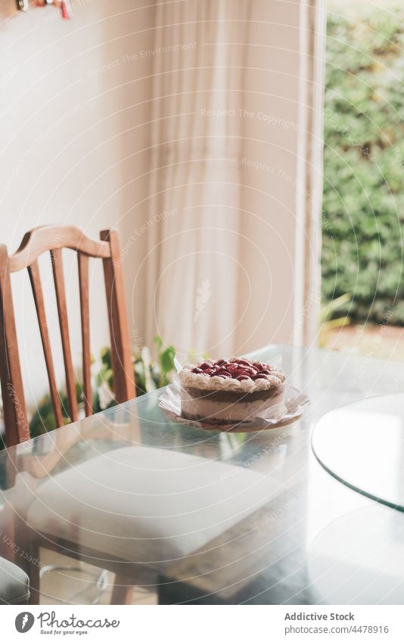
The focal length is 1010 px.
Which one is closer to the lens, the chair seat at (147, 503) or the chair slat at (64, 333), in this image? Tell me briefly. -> Looks like the chair seat.
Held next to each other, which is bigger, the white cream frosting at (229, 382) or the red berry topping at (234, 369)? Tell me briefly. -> Going with the white cream frosting.
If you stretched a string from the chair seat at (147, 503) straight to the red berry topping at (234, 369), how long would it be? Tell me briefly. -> I'd say 0.43 m.
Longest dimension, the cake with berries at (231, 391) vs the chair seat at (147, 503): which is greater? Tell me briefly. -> The chair seat wins.
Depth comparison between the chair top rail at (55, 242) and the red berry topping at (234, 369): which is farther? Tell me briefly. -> The chair top rail is the farther one.
